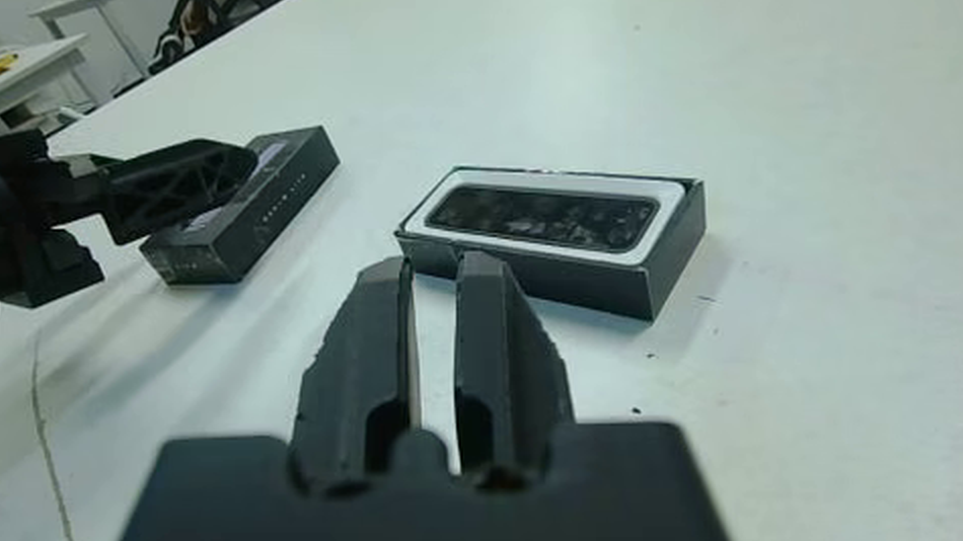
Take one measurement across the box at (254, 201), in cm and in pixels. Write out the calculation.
Physical span ≈ 12.0 cm
Endpoints: (169, 282), (326, 135)
Span in pixels = √((326 - 169)² + (282 - 135)²) = 215 px
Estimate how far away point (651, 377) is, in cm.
17.4
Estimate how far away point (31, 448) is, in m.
0.25
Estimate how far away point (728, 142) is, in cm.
24.8
